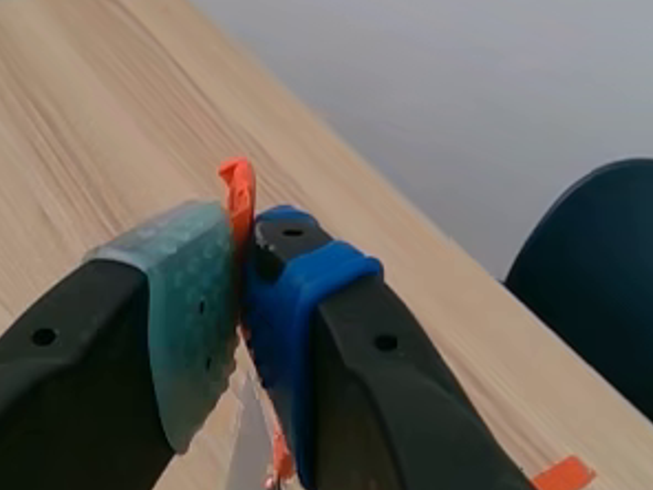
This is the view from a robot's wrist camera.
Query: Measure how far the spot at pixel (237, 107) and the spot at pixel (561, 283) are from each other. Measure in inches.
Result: 12.0 inches.
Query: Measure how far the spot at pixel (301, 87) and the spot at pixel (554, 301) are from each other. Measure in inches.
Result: 23.3 inches.
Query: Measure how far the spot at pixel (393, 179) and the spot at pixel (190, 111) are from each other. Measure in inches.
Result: 22.2 inches.
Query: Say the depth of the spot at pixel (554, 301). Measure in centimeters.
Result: 69.4 centimeters.
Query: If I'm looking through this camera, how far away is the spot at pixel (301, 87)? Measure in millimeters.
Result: 1178 millimeters.
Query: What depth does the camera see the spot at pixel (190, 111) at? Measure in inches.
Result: 28.4 inches.
